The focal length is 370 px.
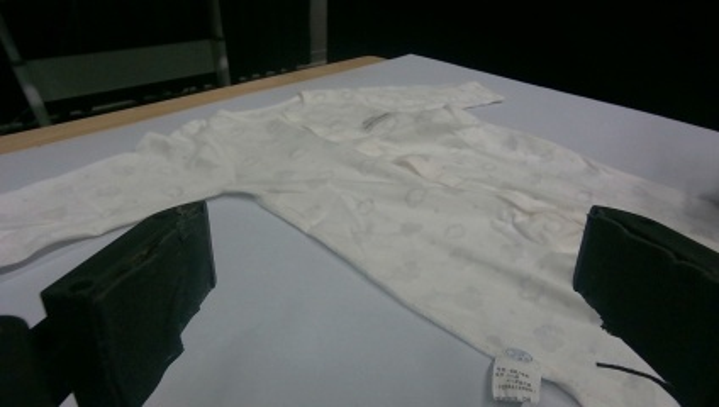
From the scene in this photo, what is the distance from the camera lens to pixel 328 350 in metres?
0.18

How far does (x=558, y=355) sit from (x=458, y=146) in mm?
233

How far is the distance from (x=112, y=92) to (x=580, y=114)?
1.83 m

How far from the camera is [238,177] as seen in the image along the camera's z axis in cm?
30.6

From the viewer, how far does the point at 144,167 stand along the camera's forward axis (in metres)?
0.31

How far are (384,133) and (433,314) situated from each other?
0.24 meters

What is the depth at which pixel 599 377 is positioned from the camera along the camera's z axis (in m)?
0.18

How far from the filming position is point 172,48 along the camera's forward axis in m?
1.68

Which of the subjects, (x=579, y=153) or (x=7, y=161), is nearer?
(x=7, y=161)

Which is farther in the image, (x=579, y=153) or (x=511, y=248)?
(x=579, y=153)

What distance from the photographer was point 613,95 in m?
0.64

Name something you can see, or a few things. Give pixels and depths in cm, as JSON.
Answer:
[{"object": "romper", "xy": [407, 189], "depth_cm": 30.3}]

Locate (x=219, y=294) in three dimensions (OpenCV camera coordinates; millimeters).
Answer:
(-78, 51, 206)

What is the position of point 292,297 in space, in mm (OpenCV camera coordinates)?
(-38, 53, 208)

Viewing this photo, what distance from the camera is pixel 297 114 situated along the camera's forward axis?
16.81 inches

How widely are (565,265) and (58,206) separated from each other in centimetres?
35.5

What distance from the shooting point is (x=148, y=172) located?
304 millimetres

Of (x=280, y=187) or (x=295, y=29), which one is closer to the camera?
(x=280, y=187)
